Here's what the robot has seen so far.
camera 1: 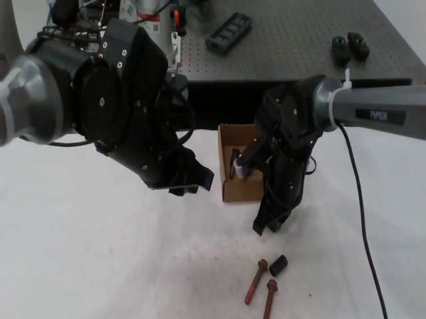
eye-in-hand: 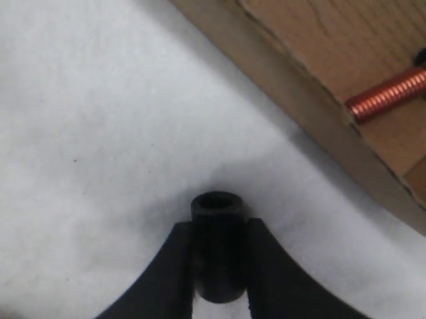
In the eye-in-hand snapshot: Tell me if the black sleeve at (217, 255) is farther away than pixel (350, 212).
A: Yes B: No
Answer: B
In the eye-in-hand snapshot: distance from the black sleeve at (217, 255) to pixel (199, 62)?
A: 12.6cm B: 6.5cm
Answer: B
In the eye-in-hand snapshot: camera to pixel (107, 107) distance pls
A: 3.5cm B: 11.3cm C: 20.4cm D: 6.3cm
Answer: B
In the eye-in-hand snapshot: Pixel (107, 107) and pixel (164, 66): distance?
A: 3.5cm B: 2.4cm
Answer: B
